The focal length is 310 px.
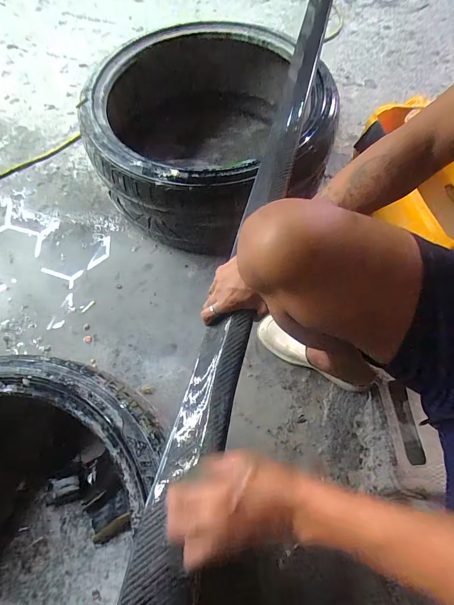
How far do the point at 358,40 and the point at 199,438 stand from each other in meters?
1.536

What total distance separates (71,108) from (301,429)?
52.37 inches

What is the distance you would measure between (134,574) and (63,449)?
0.379m

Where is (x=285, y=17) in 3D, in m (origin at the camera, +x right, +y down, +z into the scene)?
(0.231, -1.131, 1.244)

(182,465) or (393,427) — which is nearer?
(182,465)

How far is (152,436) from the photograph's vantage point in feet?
1.546

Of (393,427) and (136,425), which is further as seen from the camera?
(393,427)

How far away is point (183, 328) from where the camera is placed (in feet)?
2.550

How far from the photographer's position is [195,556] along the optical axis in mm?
311

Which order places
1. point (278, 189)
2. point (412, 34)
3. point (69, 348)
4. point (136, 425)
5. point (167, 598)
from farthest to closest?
point (412, 34) → point (69, 348) → point (278, 189) → point (136, 425) → point (167, 598)

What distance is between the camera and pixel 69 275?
86.0 centimetres

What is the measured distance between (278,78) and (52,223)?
0.803 meters

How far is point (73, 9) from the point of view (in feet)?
5.295

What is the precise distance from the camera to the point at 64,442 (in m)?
0.650

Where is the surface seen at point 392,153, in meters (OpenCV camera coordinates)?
(0.196, -0.177, 0.373)

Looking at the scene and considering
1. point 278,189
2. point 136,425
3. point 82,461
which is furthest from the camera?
point 82,461

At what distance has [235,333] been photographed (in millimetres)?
462

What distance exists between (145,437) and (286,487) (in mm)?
230

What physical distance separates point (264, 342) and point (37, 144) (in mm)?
1079

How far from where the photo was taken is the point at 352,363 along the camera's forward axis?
1.931 feet

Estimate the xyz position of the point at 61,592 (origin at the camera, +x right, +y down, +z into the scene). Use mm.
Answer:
(-302, 529, 571)

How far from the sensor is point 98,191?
981mm

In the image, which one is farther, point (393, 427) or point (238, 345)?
point (393, 427)
